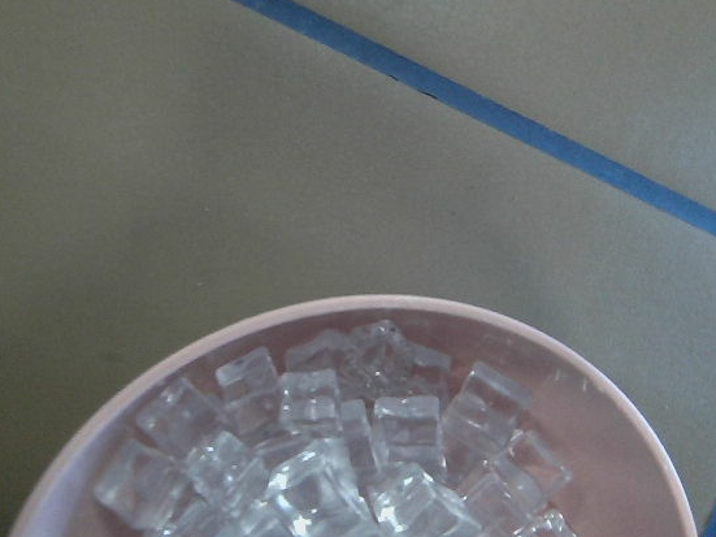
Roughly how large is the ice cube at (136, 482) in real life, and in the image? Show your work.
Actual span ≈ 2.6 cm
Edge pixels: (109, 462), (173, 508)
Span in pixels = sqrt((173 - 109)^2 + (508 - 462)^2) = 79 px
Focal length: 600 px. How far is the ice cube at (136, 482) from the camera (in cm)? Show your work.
Depth = focal length * actual span / span in pixels = 600 * 2.6 / 79 = 19.7 cm
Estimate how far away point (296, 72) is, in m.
0.24
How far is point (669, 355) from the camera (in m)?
0.28
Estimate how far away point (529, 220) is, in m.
0.26
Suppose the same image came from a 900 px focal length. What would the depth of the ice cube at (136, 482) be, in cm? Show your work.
Depth = focal length * actual span / span in pixels = 900 * 2.6 / 79 = 29.6 cm
